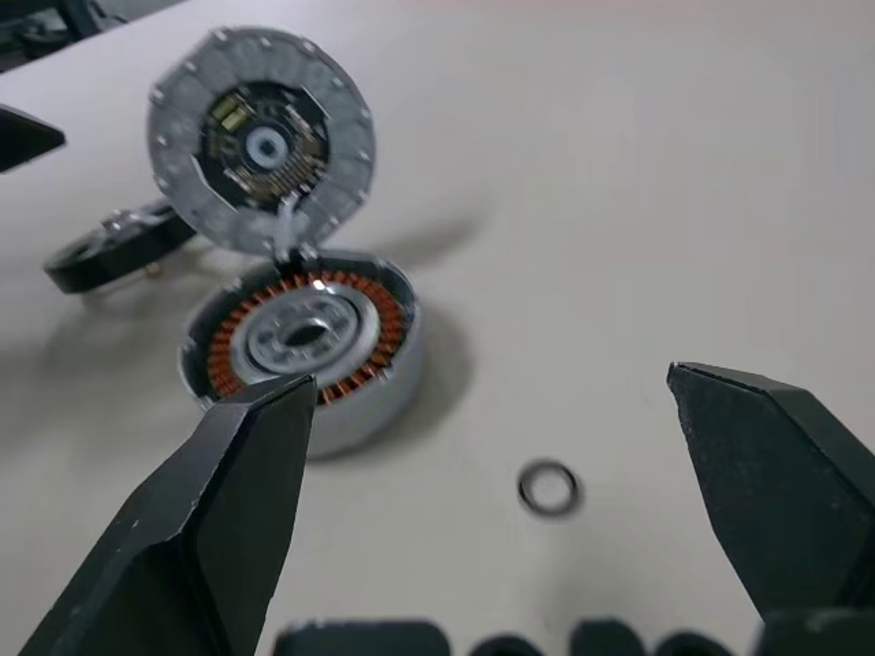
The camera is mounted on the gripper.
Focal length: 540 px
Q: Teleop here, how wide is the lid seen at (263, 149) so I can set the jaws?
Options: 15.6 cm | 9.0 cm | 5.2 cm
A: 9.0 cm
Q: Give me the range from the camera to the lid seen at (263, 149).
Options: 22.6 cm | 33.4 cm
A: 22.6 cm
